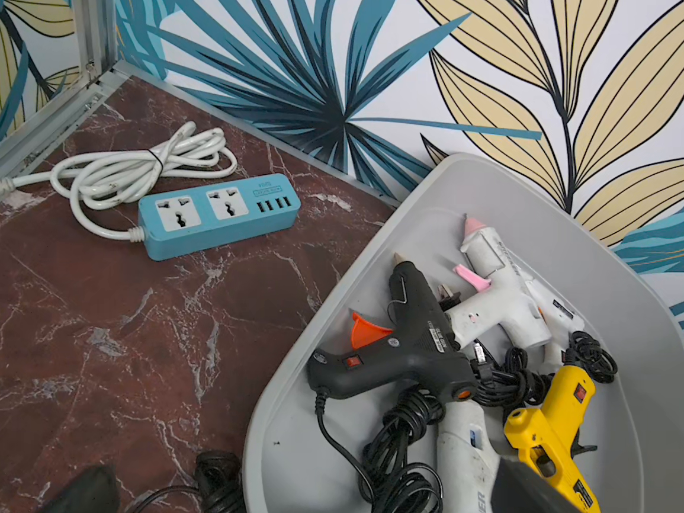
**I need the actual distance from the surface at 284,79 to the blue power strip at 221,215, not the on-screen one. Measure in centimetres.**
Roughly 19.7 cm.

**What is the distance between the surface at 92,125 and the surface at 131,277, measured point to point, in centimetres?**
Roughly 18.1 cm.

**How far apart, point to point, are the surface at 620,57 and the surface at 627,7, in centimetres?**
Roughly 4.3 cm.

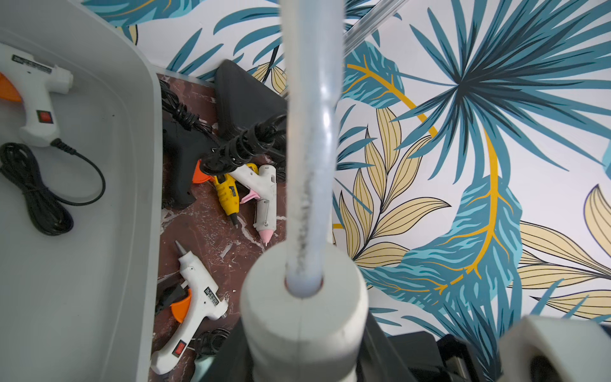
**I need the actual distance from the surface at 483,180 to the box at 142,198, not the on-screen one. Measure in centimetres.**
Roughly 66.3 cm.

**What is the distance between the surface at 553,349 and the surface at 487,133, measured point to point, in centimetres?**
Roughly 55.5 cm.

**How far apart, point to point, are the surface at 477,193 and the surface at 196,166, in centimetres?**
Roughly 62.2 cm.

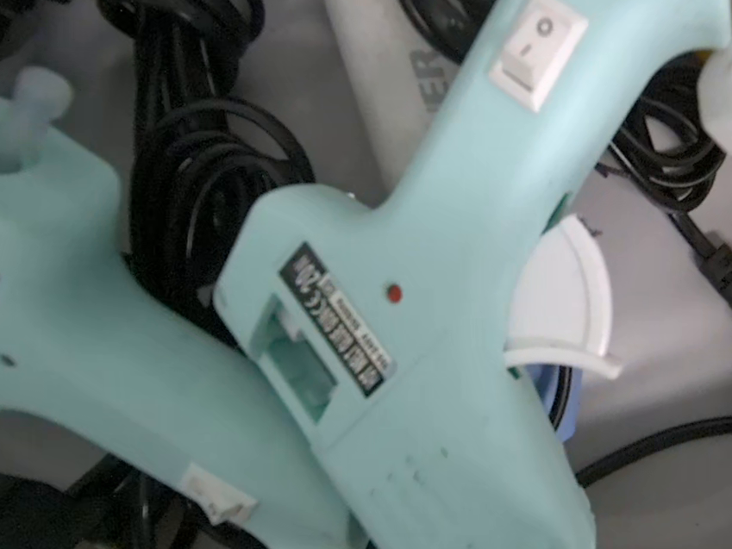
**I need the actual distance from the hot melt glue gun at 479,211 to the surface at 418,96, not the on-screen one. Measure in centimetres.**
Roughly 4.5 cm.

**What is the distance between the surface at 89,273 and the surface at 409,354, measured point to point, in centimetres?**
Roughly 6.8 cm.

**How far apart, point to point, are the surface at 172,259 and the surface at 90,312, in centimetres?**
Roughly 2.0 cm.

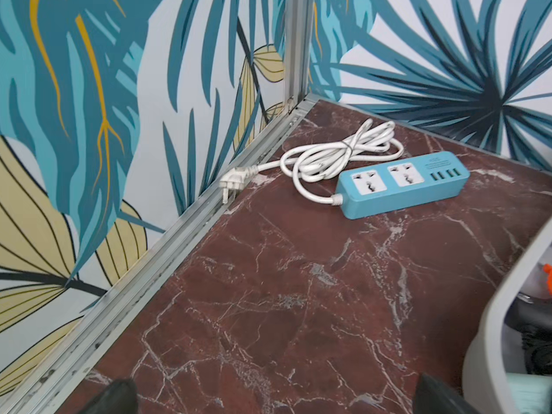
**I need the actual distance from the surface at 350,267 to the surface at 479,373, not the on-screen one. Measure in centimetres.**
Roughly 14.6 cm.

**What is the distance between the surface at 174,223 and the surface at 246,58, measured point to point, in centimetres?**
Roughly 24.2 cm.

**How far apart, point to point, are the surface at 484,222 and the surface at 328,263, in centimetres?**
Roughly 20.2 cm.

